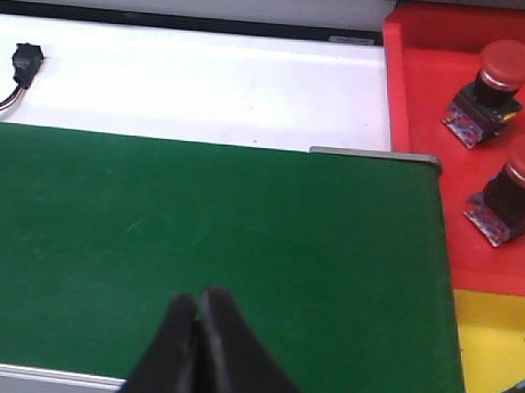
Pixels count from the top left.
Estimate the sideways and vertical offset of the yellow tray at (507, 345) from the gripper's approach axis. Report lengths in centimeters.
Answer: right by 18.4 centimeters, then down by 14.2 centimeters
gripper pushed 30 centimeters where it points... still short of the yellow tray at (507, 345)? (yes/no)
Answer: no
